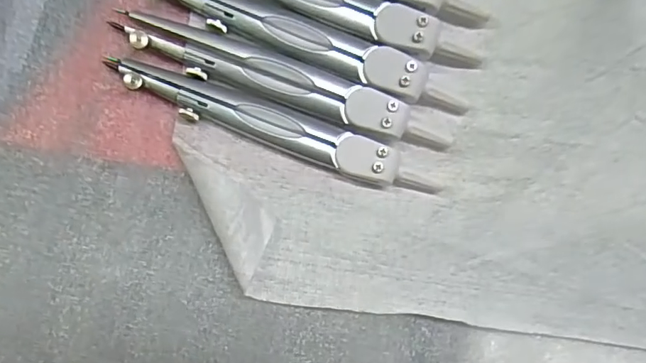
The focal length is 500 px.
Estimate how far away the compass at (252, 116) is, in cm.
18.4
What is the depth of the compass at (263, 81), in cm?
18.3
